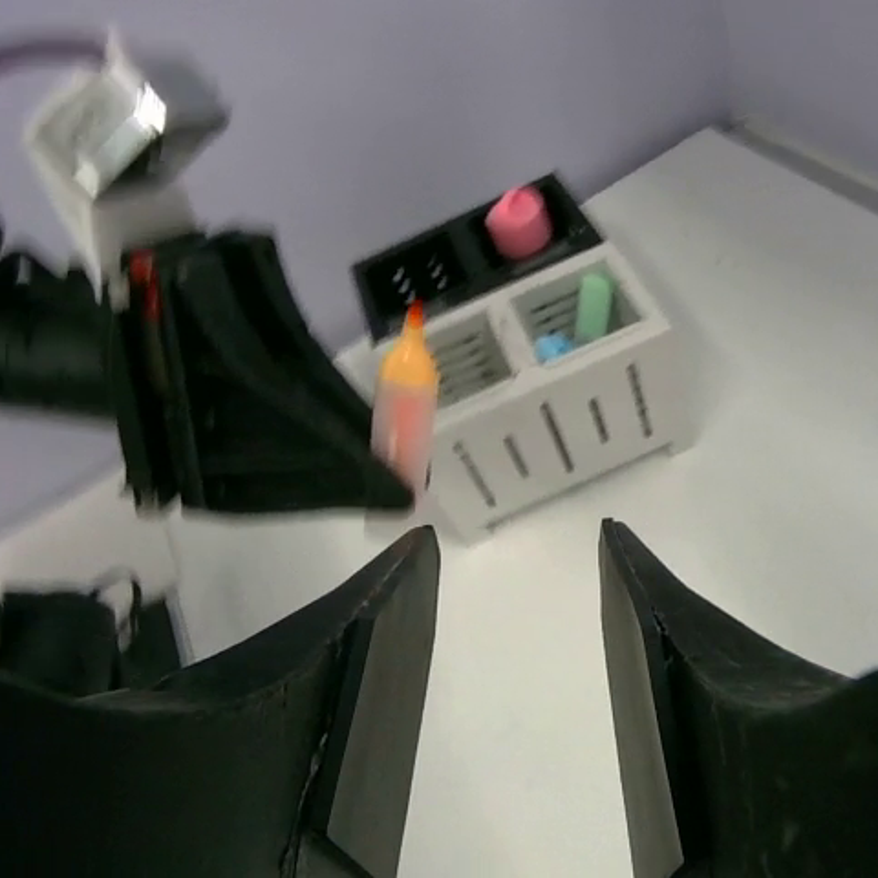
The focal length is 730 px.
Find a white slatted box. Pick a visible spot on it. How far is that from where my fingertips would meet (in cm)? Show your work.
Where the fingertips would meet: at (517, 538), depth ≈ 14.9 cm
White slatted box: at (525, 430), depth ≈ 48.0 cm
Ahead = object depth - fingertip depth = 48.0 - 14.9 = 33.1 cm
Right of the fingertips ≈ -0.6 cm
Down from the fingertips ≈ -2.8 cm
Straight-line distance = √(ahead² + right² + down²) = √(33.1² + (-0.6)² + (-2.8)²) = 33.2 cm
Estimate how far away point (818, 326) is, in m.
0.59
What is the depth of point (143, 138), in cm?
21.6
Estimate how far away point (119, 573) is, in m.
0.63
